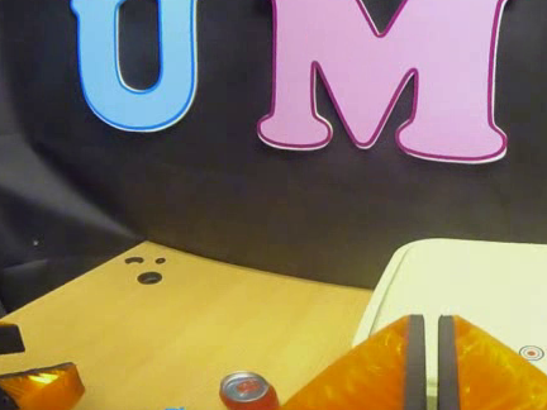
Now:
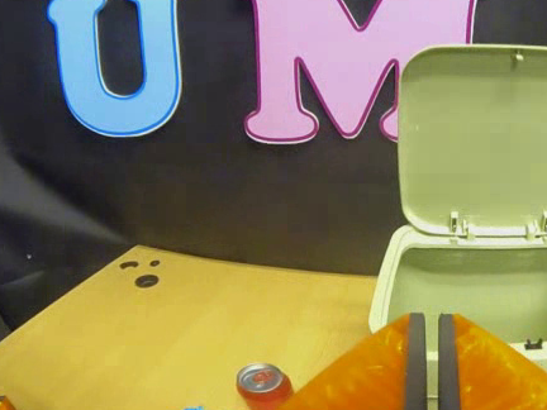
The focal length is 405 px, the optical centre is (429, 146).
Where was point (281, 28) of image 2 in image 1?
[300, 30]
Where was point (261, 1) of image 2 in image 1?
[281, 2]
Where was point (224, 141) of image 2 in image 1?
[236, 143]
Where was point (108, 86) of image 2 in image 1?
[125, 80]
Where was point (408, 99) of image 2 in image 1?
[426, 111]
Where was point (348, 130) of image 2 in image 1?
[363, 140]
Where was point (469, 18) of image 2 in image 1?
[493, 28]
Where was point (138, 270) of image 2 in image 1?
[143, 266]
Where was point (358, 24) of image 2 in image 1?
[378, 30]
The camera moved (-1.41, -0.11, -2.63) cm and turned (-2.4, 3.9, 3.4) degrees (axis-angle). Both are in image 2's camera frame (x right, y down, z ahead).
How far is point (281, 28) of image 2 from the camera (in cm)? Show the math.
Match in image 1: (300, 30)
Lens distortion: too large to triangulate
Depth ≈ 50.8 cm
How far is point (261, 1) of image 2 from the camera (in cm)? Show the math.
Match in image 1: (281, 2)
Lens distortion: too large to triangulate
Depth ≈ 49.2 cm
